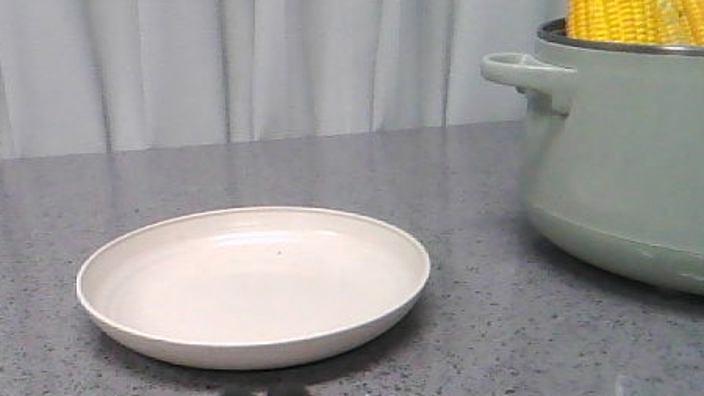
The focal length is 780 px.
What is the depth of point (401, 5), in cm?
80.8
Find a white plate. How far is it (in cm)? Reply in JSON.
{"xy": [240, 287], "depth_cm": 46.0}
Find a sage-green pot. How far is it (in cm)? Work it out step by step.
Pixel: (650, 138)
Edges: (617, 273), (647, 45)
Span in the image = sqrt((647 - 617)^2 + (273 - 45)^2) = 230 px
Real span ≈ 12.0 cm
Distance = focal length * real span / span in the image = 780 * 12.0 / 230 = 40.7 cm
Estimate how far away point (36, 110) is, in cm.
81.7
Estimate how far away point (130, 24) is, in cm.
80.6
